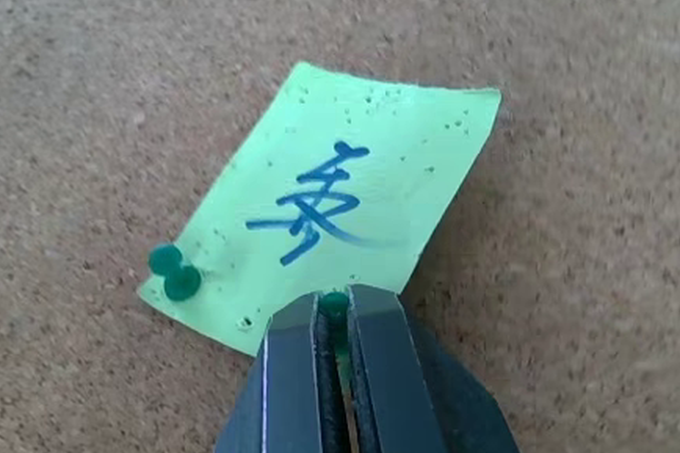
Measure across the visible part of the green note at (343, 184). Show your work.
Real size ≈ 7.1 cm
Opposite edges: (231, 346), (413, 85)
Size in the image = √((413 - 231)² + (346 - 85)²) = 318 px
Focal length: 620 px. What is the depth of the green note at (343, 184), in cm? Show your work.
Distance = focal length × real size / size in the image = 620 × 7.1 / 318 = 13.8 cm
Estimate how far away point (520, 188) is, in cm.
13.7
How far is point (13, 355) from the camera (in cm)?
13.2
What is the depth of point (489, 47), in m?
0.157
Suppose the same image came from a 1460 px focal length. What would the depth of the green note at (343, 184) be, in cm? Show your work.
Distance = focal length × real size / size in the image = 1460 × 7.1 / 318 = 32.6 cm
